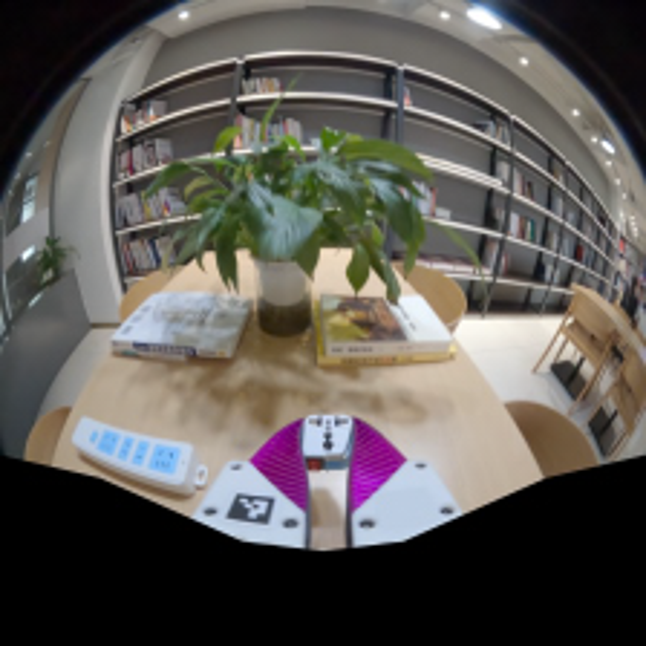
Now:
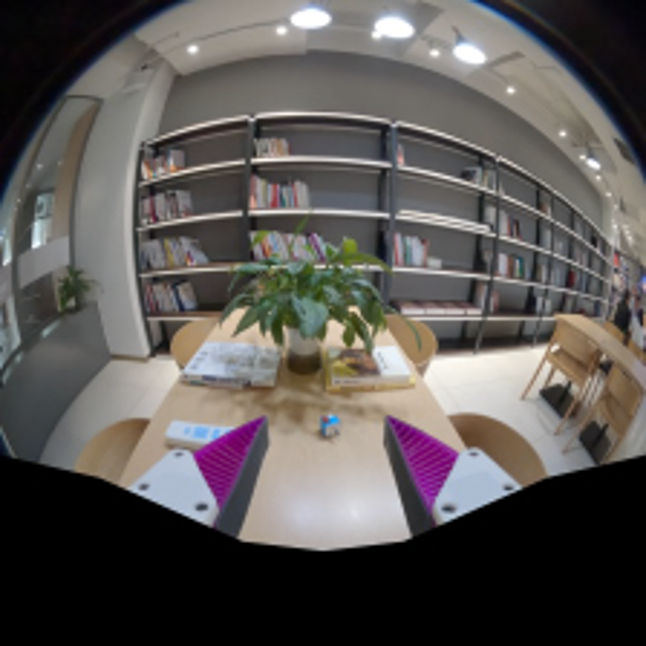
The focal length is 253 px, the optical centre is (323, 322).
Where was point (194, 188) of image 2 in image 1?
[175, 137]
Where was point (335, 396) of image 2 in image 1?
[334, 375]
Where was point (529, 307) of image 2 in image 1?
[537, 274]
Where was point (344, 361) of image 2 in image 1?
[347, 316]
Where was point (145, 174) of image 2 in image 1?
[124, 129]
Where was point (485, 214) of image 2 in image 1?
[497, 170]
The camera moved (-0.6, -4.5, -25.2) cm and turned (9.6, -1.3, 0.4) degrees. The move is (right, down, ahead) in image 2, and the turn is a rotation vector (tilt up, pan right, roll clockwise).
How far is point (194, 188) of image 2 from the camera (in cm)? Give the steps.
In image 1: (175, 137)
Lens distortion: too large to triangulate
Depth by eye ~ 178.0 cm
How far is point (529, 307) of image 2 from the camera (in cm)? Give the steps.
In image 1: (537, 274)
Lens distortion: too large to triangulate
Depth by eye ~ 235.7 cm
